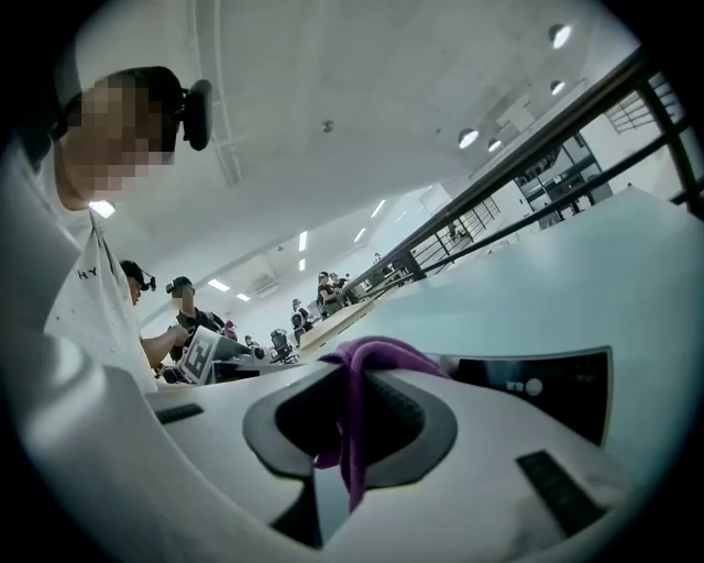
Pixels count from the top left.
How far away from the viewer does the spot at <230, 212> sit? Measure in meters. about 2.09 meters
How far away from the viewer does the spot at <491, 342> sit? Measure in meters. about 0.21 meters
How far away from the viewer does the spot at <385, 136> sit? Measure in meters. about 2.73 meters
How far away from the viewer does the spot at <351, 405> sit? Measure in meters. about 0.09 meters
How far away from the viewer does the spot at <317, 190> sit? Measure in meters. about 2.56 meters
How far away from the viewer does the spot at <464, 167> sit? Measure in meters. about 4.36 meters
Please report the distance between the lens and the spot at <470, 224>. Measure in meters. about 4.32 meters
